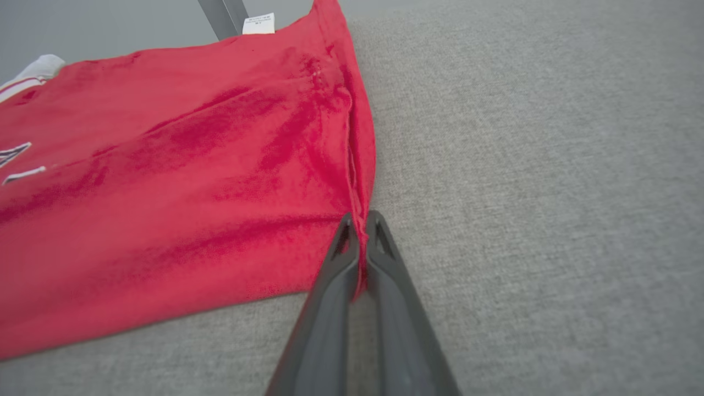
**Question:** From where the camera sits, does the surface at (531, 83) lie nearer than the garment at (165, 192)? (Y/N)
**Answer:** N.

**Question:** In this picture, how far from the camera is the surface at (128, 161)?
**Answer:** Approx. 13.5 centimetres.

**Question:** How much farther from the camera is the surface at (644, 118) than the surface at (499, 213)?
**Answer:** Approx. 2.0 centimetres.

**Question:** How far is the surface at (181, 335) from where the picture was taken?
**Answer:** Approx. 9.1 centimetres.

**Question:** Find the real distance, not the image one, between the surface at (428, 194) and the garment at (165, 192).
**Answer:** Approx. 11.7 centimetres.

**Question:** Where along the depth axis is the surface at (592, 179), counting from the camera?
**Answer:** Approx. 10.6 centimetres.

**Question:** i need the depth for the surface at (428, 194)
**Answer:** Approx. 11.0 centimetres.

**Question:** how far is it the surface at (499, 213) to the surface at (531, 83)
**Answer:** Approx. 9.0 centimetres.

